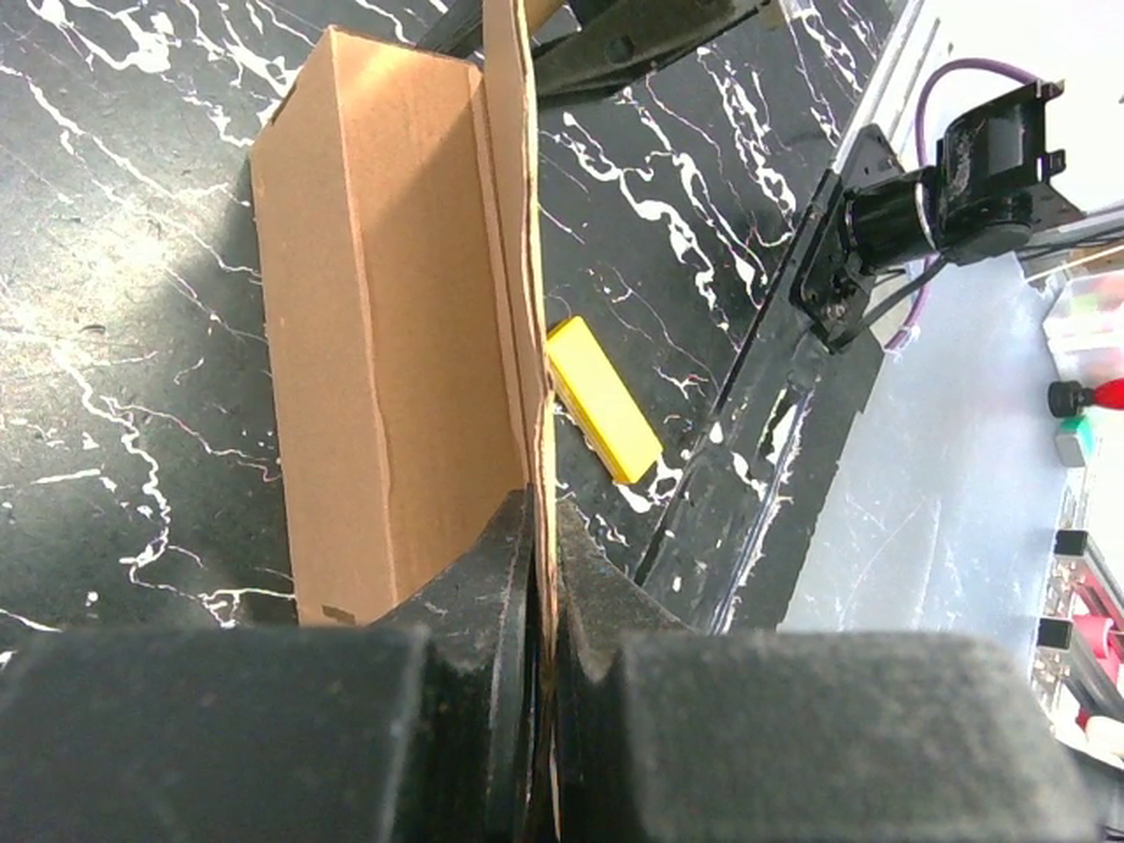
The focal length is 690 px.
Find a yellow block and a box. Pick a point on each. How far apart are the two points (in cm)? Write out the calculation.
Yellow block: pixel (590, 387), depth ≈ 34.6 cm
Box: pixel (392, 167), depth ≈ 18.6 cm
Gap in the image plane ≈ 8.1 cm
Depth gap = 34.6 - 18.6 = 16.0 cm
Total distance = √(gap in the image plane² + depth gap²) = √(8.1² + 16.0²) = 17.9 cm
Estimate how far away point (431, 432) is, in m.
0.189
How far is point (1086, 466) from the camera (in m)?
0.769
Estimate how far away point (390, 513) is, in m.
0.185
